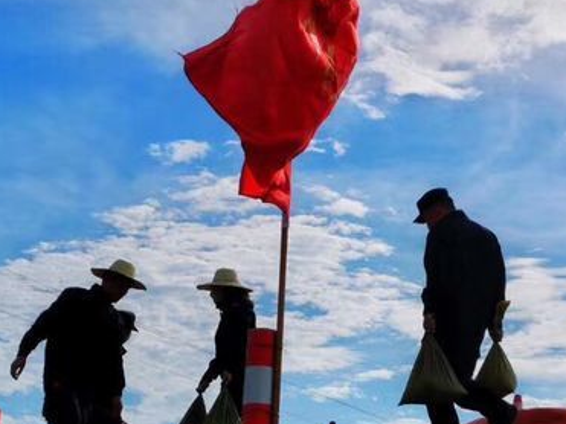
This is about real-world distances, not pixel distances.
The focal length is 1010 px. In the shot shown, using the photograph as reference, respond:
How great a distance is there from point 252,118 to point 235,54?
1.60ft

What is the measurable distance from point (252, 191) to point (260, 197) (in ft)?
0.22

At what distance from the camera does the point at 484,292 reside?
7.10 meters

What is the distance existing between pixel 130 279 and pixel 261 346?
266 cm

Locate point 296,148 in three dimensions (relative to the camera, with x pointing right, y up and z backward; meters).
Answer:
(0.11, 0.45, -7.31)

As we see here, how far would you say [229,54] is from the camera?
745cm

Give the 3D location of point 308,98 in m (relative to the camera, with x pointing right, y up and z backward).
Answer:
(0.19, 0.81, -7.30)

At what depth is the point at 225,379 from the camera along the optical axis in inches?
327

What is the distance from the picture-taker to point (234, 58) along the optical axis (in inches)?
291

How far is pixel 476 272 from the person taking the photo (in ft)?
23.3

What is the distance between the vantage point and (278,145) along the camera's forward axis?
729 centimetres

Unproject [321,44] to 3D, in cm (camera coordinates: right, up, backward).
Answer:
(29, 121, -743)

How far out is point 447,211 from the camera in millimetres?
7424

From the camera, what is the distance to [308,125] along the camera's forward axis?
24.1ft

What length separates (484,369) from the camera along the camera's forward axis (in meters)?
6.79
